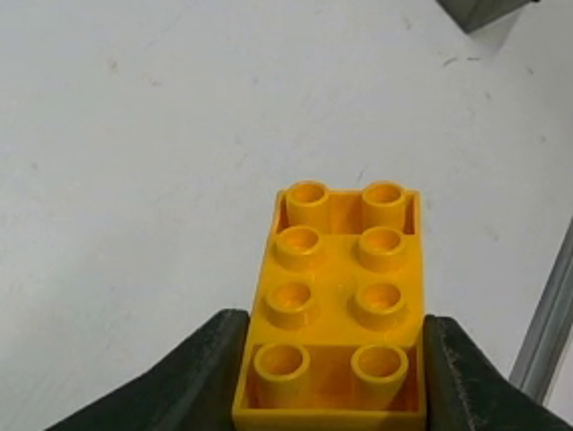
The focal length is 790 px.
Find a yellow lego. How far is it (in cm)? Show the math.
Pixel: (335, 305)
Edge pixels: (253, 306), (423, 312)
Size in pixels = √((423 - 253)² + (312 - 306)²) = 170 px
Physical size ≈ 3.2 cm
Distance from the camera = focal length · physical size / size in pixels = 790 · 3.2 / 170 = 14.9 cm
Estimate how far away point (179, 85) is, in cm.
40.5
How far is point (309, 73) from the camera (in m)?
0.454
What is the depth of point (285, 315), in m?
0.142
